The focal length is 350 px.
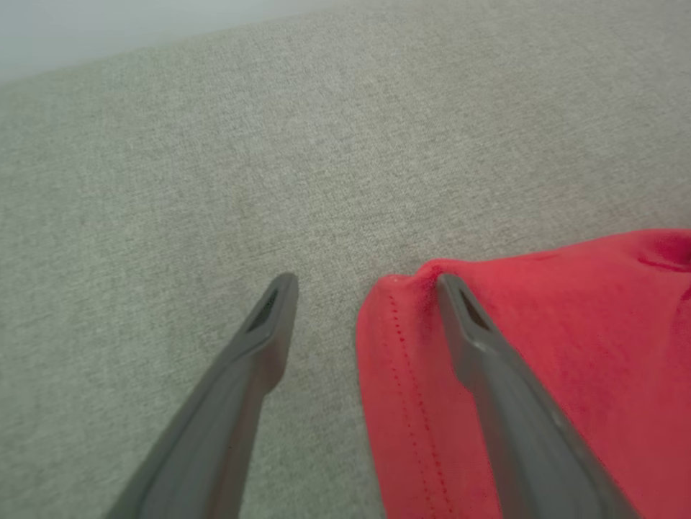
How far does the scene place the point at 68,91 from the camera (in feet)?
0.569

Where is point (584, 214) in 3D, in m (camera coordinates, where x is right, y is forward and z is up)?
(0.099, 0.140, 0.019)

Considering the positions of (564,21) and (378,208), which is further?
(564,21)

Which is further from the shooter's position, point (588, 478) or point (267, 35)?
point (267, 35)

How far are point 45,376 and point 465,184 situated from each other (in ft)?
0.538

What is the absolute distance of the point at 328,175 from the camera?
5.73 inches

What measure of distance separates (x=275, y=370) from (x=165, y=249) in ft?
0.237

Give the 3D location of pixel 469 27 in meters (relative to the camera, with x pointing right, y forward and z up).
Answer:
(0.075, 0.204, 0.141)

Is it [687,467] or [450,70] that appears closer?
[687,467]

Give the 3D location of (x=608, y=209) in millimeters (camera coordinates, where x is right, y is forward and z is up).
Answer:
(111, 142, 21)

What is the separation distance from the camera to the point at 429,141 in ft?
0.511

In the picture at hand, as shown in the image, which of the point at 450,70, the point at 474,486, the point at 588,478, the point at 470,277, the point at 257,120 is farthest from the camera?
the point at 450,70

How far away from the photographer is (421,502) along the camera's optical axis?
0.308 ft

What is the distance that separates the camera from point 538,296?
4.42 inches

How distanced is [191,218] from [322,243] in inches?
2.03

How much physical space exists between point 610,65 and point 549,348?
0.188 m

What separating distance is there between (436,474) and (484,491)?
0.042 ft

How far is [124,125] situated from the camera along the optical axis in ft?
0.527

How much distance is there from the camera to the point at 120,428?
0.342ft

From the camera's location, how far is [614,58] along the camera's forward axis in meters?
0.196

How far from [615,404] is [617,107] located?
15.4 cm

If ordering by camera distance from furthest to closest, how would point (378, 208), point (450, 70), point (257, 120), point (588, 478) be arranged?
point (450, 70) → point (257, 120) → point (378, 208) → point (588, 478)

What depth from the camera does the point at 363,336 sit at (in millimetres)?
115
